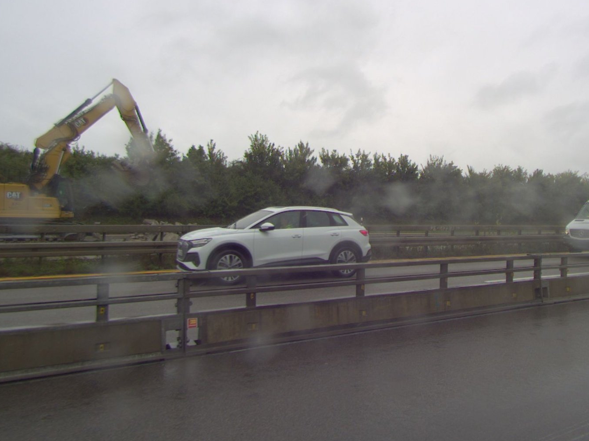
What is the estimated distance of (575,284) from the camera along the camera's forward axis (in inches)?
294

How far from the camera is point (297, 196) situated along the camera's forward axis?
41.5 metres

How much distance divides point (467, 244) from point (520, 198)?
142 feet

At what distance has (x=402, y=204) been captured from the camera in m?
46.4

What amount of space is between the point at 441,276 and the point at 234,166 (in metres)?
36.8

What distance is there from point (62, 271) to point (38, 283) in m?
2.07

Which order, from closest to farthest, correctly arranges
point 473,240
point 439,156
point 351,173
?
point 473,240, point 351,173, point 439,156

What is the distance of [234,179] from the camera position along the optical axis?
39.2 meters

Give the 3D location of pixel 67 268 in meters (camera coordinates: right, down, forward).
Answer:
(-5.36, 1.09, 10.99)

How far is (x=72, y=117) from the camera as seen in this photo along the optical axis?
912 inches

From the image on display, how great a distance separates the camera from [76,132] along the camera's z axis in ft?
76.9

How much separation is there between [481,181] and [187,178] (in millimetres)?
34848

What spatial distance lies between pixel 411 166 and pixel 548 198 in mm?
24631

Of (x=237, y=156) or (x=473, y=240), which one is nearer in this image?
(x=473, y=240)

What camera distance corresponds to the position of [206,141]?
132 ft

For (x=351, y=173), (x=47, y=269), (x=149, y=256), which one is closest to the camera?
(x=47, y=269)

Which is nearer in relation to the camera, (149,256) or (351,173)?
(149,256)

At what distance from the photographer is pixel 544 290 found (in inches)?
290

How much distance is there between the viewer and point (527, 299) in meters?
6.83

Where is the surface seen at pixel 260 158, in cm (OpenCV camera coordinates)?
(-313, -560, 4078)

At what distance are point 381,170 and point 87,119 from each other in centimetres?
2981

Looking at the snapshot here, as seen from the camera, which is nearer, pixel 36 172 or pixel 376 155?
pixel 36 172

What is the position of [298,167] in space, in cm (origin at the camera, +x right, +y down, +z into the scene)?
(43, -495, 4177)
